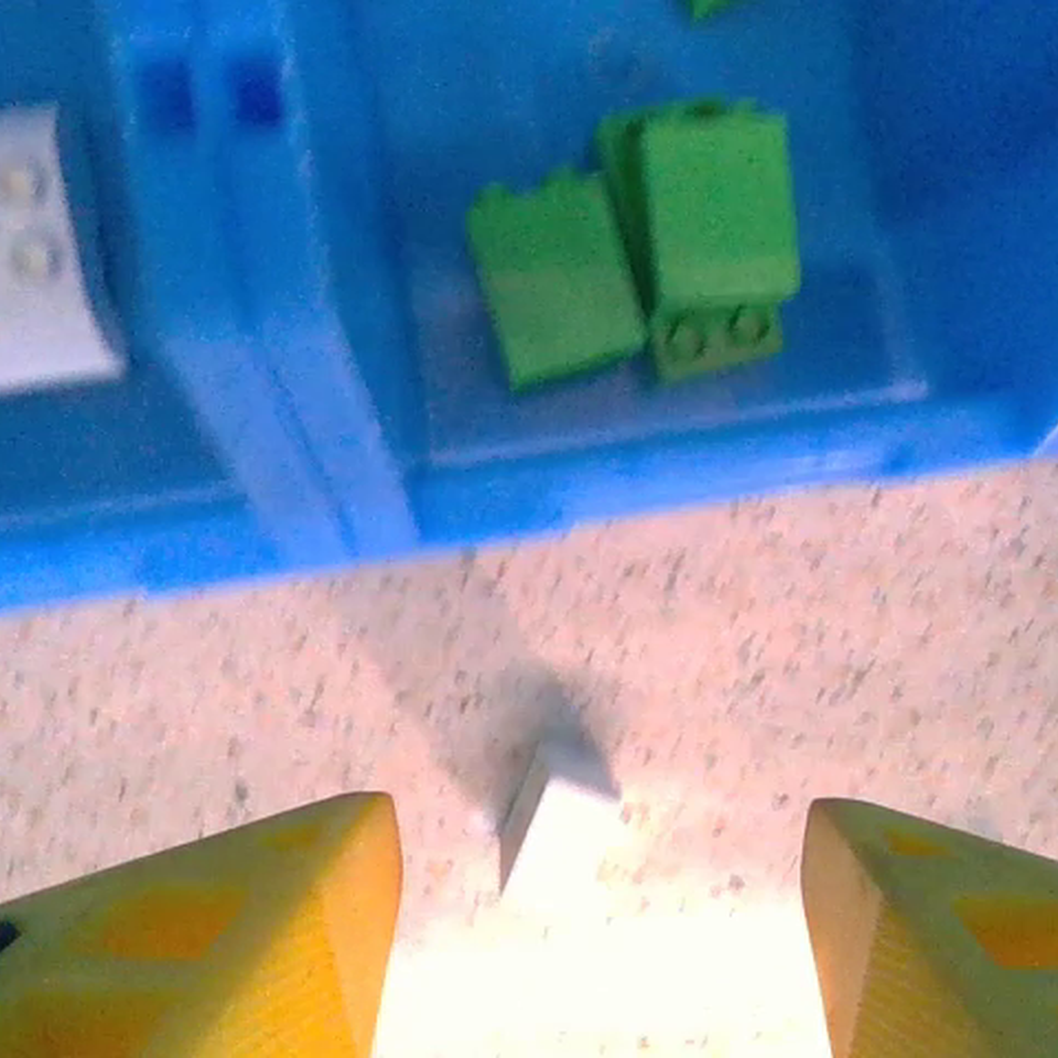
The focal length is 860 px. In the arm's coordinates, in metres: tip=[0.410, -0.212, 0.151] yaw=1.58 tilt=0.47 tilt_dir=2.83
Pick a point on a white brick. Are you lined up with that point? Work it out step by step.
White brick: pixel (5, 243)
Where the gripper would land: (523, 642)
Error right in the picture ~ -0.114 m
Error up in the picture ~ 0.094 m
Picture right, in the arm's axes = (cos(yaw), sin(yaw)) = (cos(1.58), sin(1.58)) = (-0.009, 1.000)
Picture up, in the arm's axes = (-sin(yaw), cos(yaw)) = (-1.000, -0.009)
Move = error right * picture right + error up * picture up = -0.114 * (-0.009, 1.000) + 0.094 * (-1.000, -0.009) = (-0.093, -0.115) m
Goal = tip + move = (0.410, -0.212) + (-0.093, -0.115) = (0.317, -0.327) m
Distance to move = sqrt((-0.093)**2 + (-0.115)**2) = 0.148 m
Lined up (within 0.02 m)? 0.148 >= 0.02, so no
